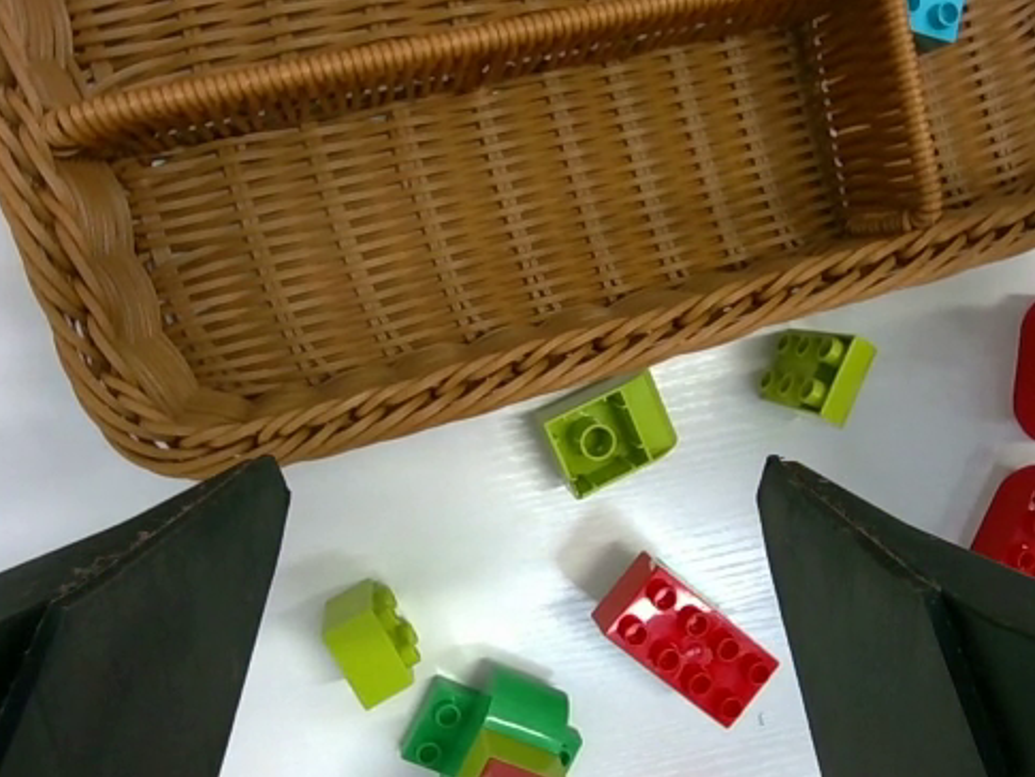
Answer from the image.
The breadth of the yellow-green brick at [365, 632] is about 0.028 meters.
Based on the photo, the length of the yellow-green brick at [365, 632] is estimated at 0.040 meters.
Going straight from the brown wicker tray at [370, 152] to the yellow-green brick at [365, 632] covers 0.164 meters.
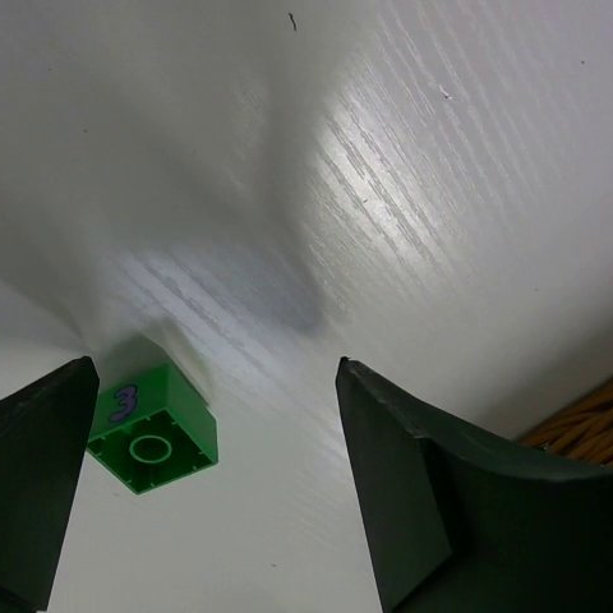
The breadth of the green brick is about 0.038 meters.
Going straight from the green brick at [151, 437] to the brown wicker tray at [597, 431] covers 0.157 meters.
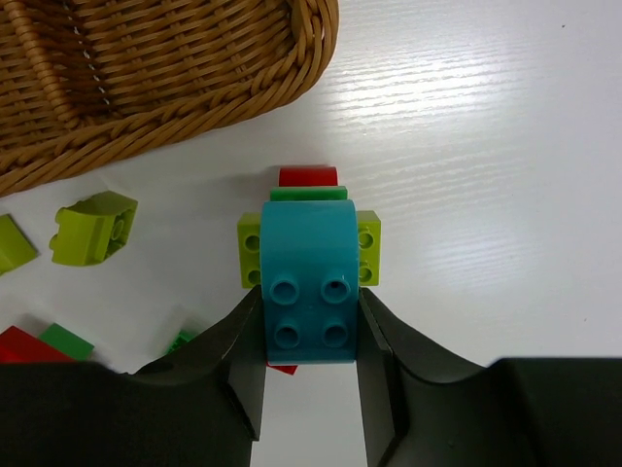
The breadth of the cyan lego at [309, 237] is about 0.032 meters.
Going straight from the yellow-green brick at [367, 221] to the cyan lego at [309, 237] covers 0.039 meters.
